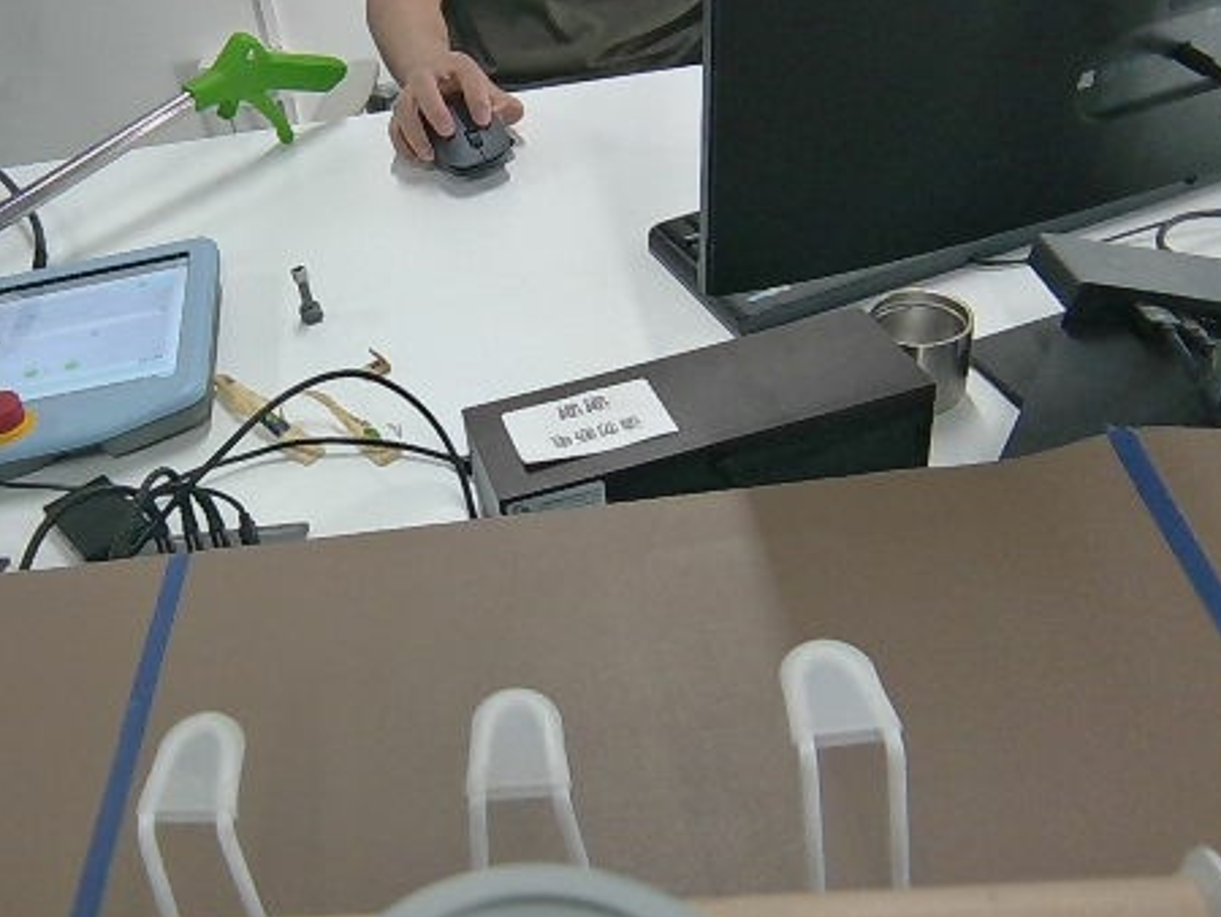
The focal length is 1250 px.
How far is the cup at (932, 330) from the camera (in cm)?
71.9
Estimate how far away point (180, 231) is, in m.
1.04
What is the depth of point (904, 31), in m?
0.52
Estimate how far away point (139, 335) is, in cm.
85.4
